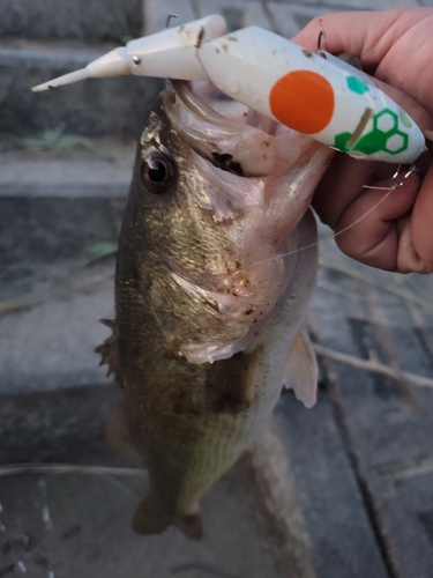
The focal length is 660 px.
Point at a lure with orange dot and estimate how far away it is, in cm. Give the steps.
Position in the image: (273, 84)
Opposite edges: (34, 88), (422, 133)
Size in pixels = √((422 − 34)² + (133 − 88)²) = 391 px
Real size ≈ 15.8 cm
Depth = focal length × real size / size in pixels = 660 × 15.8 / 391 = 26.7 cm
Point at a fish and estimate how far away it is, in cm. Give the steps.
Position in the image: (208, 293)
Opposite edges: (180, 528), (236, 102)
Size in pixels = √((236 − 180)² + (528 − 102)²) = 430 px
Real size ≈ 24.1 cm
Depth = focal length × real size / size in pixels = 660 × 24.1 / 430 = 37.0 cm
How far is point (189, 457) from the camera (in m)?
0.49
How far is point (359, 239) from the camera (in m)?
0.41
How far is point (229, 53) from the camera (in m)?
0.26
